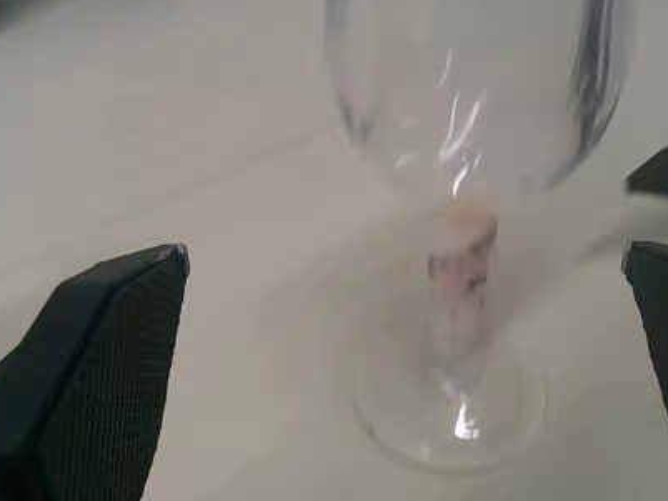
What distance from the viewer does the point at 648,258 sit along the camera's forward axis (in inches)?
3.81

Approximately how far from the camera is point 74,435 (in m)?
0.066

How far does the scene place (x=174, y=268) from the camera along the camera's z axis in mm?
98

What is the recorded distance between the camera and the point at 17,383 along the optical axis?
0.065 meters

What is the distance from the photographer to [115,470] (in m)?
0.075

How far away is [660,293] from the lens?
0.307ft

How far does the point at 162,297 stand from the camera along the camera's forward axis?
9.3cm

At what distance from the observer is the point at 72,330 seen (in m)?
0.071

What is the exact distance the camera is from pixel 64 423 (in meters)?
0.064
